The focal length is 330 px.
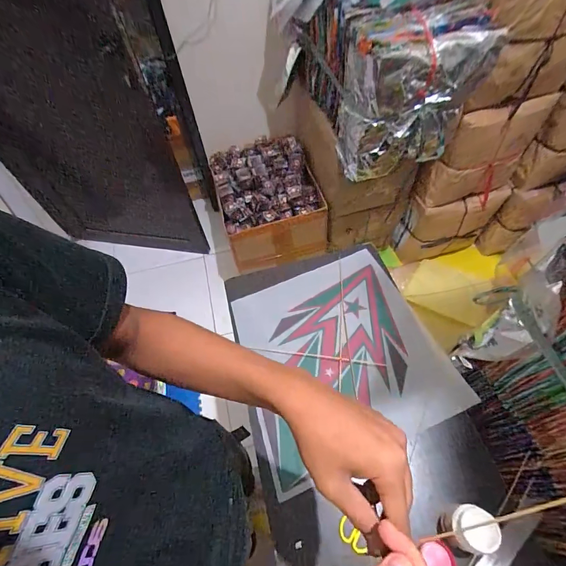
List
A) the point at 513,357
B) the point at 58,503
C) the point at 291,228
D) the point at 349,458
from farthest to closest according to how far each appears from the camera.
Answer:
1. the point at 291,228
2. the point at 513,357
3. the point at 349,458
4. the point at 58,503

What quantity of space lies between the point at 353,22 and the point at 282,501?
1.128m

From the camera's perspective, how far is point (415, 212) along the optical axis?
147.2cm

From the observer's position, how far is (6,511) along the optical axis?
6.45 inches

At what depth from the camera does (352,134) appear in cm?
103.8

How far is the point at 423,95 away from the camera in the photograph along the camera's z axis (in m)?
0.906

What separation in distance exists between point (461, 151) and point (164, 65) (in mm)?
1265

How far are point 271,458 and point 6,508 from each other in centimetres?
48.5

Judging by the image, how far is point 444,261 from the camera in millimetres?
1713

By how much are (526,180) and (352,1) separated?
3.491 ft

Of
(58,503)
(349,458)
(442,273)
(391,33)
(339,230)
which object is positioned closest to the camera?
(58,503)

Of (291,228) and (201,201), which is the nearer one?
(291,228)

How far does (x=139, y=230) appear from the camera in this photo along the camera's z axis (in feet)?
6.009

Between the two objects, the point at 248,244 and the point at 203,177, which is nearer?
the point at 248,244

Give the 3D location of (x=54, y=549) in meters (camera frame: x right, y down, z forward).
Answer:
(-0.127, 0.149, 0.183)

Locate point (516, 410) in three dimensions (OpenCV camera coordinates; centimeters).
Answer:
(44.9, 24.4, 62.9)

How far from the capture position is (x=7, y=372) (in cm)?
31.5

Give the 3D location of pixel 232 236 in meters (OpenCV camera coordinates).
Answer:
(-0.215, -0.197, 1.386)

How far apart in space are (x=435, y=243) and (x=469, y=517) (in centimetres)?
132.6

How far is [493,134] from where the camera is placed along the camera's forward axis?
1.173m

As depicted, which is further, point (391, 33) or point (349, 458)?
point (391, 33)

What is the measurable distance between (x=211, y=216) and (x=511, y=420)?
6.174ft

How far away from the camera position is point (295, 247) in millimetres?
1435
